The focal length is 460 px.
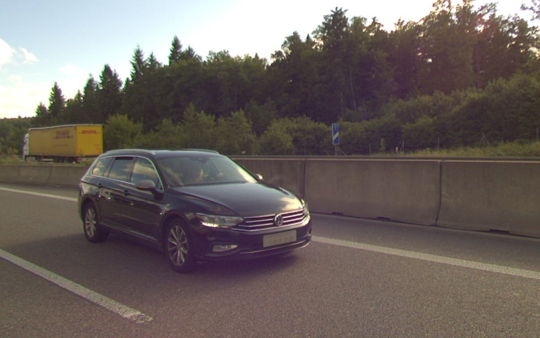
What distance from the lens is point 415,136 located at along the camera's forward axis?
40009 millimetres

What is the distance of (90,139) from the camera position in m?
47.5

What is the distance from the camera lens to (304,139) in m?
51.9

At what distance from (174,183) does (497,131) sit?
1359 inches

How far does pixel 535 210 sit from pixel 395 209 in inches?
104

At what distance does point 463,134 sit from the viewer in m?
37.9

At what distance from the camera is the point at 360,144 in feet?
146

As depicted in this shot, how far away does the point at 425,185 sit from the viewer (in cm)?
838

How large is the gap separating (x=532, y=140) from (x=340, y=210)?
96.1ft

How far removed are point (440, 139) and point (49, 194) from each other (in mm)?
32522

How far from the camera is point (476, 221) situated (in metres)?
7.53

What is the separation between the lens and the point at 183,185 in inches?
297

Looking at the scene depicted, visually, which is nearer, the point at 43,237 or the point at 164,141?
the point at 43,237

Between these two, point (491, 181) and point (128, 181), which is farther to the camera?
point (491, 181)

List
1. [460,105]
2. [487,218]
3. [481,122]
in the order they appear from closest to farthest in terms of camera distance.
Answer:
1. [487,218]
2. [481,122]
3. [460,105]

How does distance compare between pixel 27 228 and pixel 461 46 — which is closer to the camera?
pixel 27 228

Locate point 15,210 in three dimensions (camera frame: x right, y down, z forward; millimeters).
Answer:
(-6553, 1010, 13159)

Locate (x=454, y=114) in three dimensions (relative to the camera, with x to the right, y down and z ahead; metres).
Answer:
(16.41, -4.68, 38.94)

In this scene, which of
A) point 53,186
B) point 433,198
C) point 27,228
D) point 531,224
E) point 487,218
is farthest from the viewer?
point 53,186

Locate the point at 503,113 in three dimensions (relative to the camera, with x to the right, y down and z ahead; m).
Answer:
(18.92, -4.36, 34.97)

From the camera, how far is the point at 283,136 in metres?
44.0

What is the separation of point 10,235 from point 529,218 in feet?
29.7

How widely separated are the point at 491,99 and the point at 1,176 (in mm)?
34250
